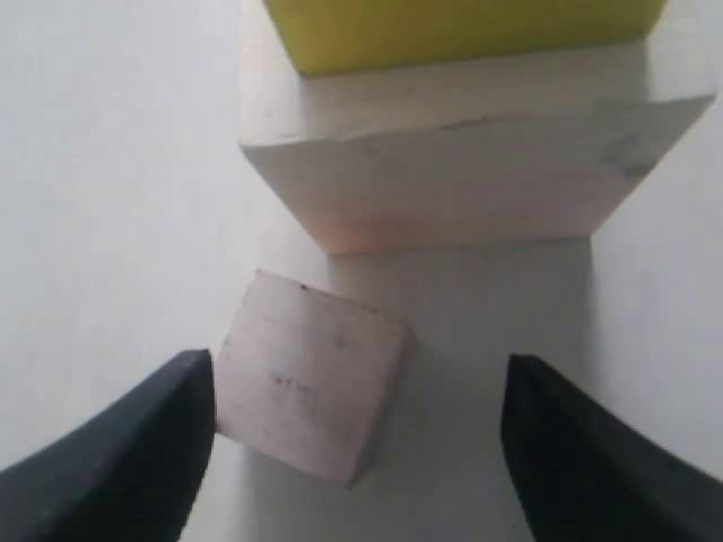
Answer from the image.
Q1. A scanner reads this picture one horizontal line at a time, beginning with the bottom line. Which of the large cube @ (525, 146) or the medium pale bare-wood cube @ (307, 364) does it reach first?
A1. the medium pale bare-wood cube

Q2. With zero at the image's left edge, would a horizontal ruler reading at the large cube @ (525, 146) exceed one at the medium pale bare-wood cube @ (307, 364)?
A2. yes

Q3. Viewing this photo the right way up, on which side of the medium pale bare-wood cube @ (307, 364) does the large cube @ (525, 146) appear: left or right?
A3. right

